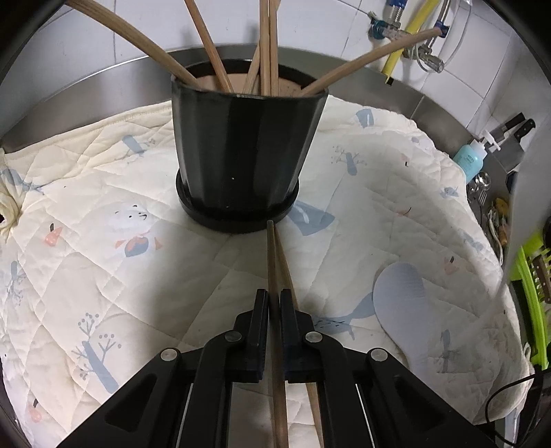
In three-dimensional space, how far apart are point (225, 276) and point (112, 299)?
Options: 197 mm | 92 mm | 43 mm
92 mm

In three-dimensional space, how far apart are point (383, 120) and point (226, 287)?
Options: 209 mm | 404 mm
404 mm

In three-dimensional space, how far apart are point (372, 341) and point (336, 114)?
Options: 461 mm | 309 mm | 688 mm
309 mm

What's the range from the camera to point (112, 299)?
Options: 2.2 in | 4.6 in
4.6 in

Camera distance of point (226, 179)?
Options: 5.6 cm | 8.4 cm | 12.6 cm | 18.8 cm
12.6 cm

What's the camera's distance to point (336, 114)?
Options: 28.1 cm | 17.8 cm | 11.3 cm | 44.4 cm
28.1 cm

